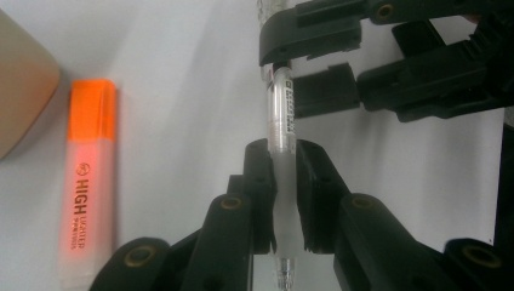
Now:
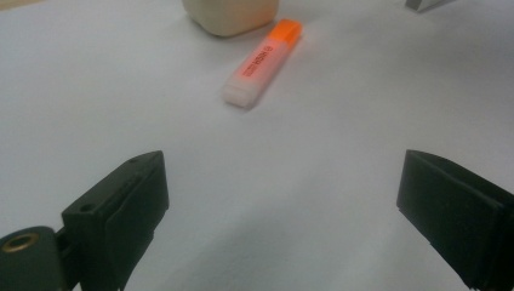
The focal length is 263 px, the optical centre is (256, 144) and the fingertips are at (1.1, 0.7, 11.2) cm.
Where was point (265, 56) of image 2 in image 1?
[88, 189]
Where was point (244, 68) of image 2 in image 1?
[69, 232]
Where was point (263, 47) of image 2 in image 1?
[75, 170]
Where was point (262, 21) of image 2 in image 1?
[47, 94]
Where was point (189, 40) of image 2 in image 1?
out of view
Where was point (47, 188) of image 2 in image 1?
out of view
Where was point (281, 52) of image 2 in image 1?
[105, 161]
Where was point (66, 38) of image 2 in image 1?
out of view
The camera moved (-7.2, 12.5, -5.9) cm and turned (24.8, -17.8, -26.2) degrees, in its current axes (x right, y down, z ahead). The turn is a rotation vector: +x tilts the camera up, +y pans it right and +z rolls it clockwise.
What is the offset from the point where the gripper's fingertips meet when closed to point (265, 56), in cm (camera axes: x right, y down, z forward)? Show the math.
Same point in image 1: (88, 189)
Lens distortion: small
Corrected for the turn = (88, 189) rotated by (-24.8, 17.8, 26.2) degrees = (147, 238)
Parallax in y = 238 - 56 = 182 px
Pixels from centre = 238 - 144 = 94 px
Depth = (focal length * move down - pixels from centre * move ahead) / parallax = (263 * 12.5 - 94 * (-5.9)) / 182 = (3287.5 - (-554.6)) / 182 = 3842.1 / 182 = 21.1 cm
Right of the camera = (x - centre x) * depth / focal length = (265 - 256) * 21.1 / 263 = 0.7 cm
Down from the camera = (y - centre y) * depth / focal length = (56 - 144) * 21.1 / 263 = -7.1 cm
From the fingertips = (right, down, depth) - fingertips = (0.7, -7.1, 21.1) - (1.1, 0.7, 11.2) = (-0.4, -7.8, 9.9) cm
Is that point where the fingertips would close? no
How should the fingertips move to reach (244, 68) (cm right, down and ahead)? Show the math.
Same point in image 1: (69, 232)
Lens distortion: small
Corrected for the turn = (69, 232) rotated by (-24.8, 17.8, 26.2) degrees = (107, 268)
Parallax in y = 268 - 68 = 200 px
Pixels from centre = 268 - 144 = 124 px
Depth = (focal length * move down - pixels from centre * move ahead) / parallax = (263 * 12.5 - 124 * (-5.9)) / 200 = (3287.5 - (-731.6)) / 200 = 4019.1 / 200 = 20.1 cm
Right of the camera = (x - centre x) * depth / focal length = (244 - 256) * 20.1 / 263 = -0.9 cm
Down from the camera = (y - centre y) * depth / focal length = (68 - 144) * 20.1 / 263 = -5.8 cm
From the fingertips = (right, down, depth) - fingertips = (-0.9, -5.8, 20.1) - (1.1, 0.7, 11.2) = (-2.0, -6.5, 8.9) cm
Is that point where the fingertips would close? no
